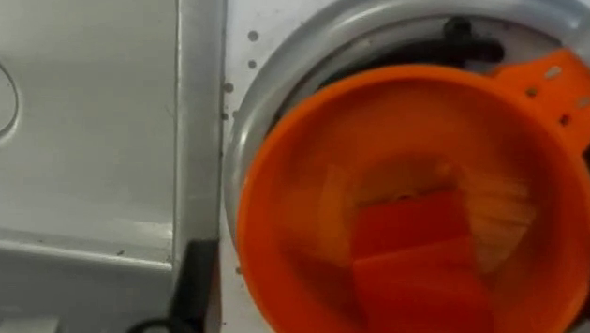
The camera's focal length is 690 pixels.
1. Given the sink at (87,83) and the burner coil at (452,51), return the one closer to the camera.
The burner coil
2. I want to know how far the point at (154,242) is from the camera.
31.0 cm
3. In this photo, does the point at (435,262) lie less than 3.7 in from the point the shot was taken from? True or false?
False
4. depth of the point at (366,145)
18.7 cm
